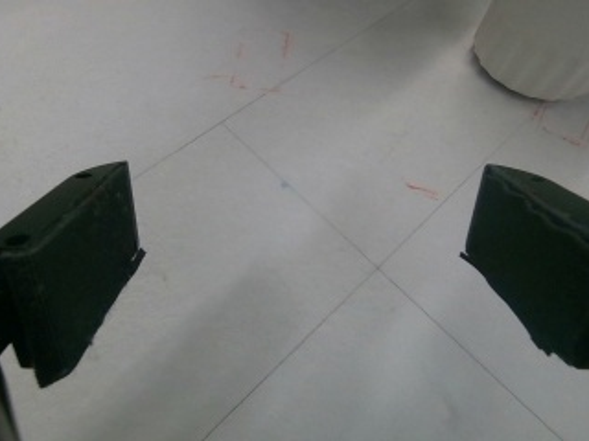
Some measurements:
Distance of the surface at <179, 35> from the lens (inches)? 7.9 in, roughly.
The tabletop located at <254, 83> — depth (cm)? Close to 19.0 cm.
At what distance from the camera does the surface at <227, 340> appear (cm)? The camera is 13.3 cm from the surface at <227, 340>.
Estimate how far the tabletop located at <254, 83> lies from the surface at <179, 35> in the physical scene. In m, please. Somewhere around 0.050 m.
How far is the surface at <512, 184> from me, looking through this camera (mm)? Maybe 81 mm.
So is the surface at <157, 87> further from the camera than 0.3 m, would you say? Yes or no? no
